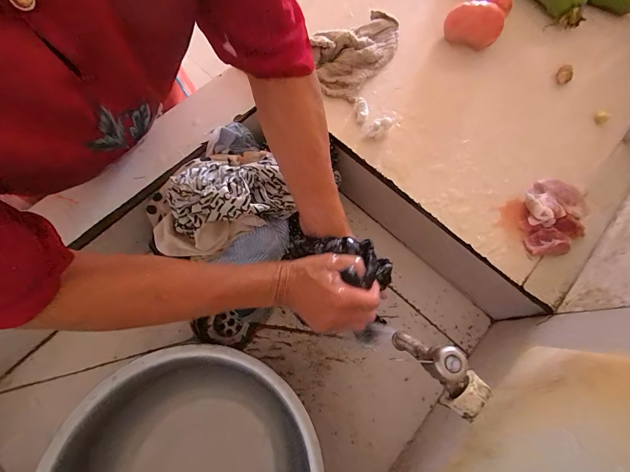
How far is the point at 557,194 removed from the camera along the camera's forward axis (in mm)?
446

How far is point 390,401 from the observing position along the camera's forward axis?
49.4cm

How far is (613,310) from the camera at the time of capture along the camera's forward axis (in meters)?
0.344

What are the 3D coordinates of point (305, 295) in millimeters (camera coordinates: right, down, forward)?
(-11, 65, 337)

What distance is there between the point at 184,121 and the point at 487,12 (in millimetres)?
568

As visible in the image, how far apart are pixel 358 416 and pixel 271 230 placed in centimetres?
32.6

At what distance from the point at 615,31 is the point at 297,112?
0.797 metres

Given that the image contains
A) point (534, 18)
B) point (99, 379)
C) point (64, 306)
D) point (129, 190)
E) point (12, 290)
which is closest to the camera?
point (12, 290)

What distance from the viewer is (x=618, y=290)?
0.356 meters

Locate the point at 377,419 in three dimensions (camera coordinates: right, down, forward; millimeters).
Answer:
(99, 290, 485)

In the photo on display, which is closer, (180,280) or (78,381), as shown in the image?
(180,280)

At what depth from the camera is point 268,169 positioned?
17.58 inches

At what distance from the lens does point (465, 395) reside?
11.20 inches

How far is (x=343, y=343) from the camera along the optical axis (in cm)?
52.0

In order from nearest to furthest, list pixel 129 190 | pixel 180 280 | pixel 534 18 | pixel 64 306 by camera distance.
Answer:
pixel 64 306 < pixel 180 280 < pixel 129 190 < pixel 534 18

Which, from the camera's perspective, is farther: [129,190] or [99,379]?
[99,379]

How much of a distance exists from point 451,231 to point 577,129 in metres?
0.358

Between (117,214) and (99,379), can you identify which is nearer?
(117,214)

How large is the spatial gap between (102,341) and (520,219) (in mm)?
760

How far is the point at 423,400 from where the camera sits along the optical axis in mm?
487

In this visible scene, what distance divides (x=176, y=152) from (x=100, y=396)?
36.2cm

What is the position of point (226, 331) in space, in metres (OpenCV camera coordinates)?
(-0.159, 0.172, 0.555)

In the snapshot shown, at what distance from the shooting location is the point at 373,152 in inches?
19.27
